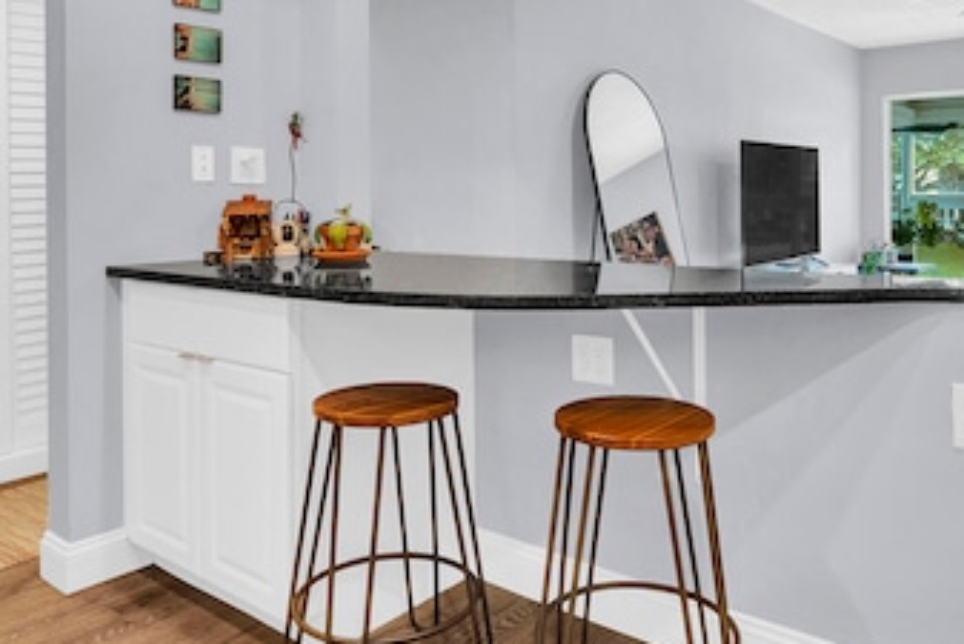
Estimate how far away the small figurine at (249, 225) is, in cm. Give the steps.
Endpoints: (246, 194), (246, 261)
True size ≈ 20.7 cm
Size in pixels = 261 - 194 = 67 px
Focal length ≈ 860 px
Depth = focal length · true size / size in pixels = 860 · 20.7 / 67 = 265.7 cm
